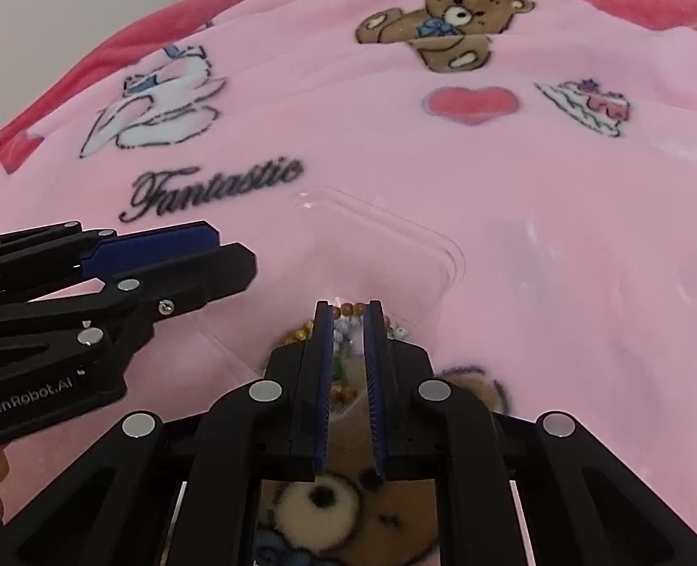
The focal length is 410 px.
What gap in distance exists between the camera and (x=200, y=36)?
0.50 m

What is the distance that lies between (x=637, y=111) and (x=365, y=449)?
36.0 centimetres

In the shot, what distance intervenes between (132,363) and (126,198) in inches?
6.37

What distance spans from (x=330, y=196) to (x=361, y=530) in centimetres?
21.4

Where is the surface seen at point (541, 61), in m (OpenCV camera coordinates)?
(0.202, -0.219, 0.339)

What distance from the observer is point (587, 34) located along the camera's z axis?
1.095 ft

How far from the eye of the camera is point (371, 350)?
10.0 centimetres

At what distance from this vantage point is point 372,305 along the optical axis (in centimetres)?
12.0

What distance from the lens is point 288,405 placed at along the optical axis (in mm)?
82

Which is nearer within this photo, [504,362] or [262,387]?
[262,387]

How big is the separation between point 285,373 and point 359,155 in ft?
0.79

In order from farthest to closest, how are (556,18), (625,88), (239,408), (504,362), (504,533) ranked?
(556,18)
(625,88)
(504,362)
(239,408)
(504,533)

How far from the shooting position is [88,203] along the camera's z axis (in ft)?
1.06

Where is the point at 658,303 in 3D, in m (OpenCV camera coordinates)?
(0.177, 0.020, 0.185)

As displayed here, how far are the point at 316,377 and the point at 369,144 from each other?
0.25m

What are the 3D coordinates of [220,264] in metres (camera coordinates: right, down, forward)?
(-0.044, -0.005, 0.136)

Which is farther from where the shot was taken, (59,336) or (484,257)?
(484,257)

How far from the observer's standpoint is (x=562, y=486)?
56 mm

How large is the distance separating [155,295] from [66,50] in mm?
857

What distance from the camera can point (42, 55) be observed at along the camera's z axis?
560 millimetres

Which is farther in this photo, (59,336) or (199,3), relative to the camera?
(199,3)

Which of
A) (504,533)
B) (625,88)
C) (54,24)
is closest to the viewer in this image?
(504,533)

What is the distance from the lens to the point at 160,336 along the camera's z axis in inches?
9.59
